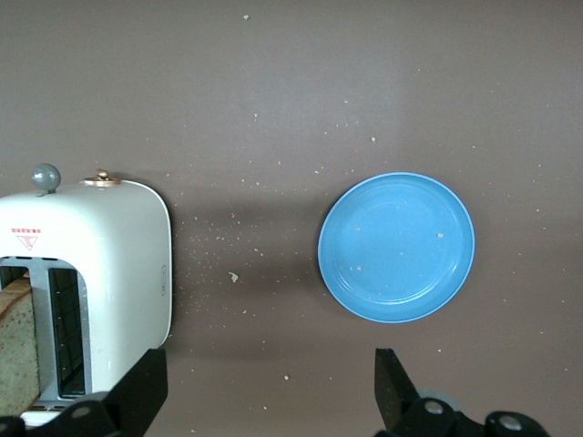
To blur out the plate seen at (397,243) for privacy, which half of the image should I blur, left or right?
right
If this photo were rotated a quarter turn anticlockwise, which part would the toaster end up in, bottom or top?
bottom
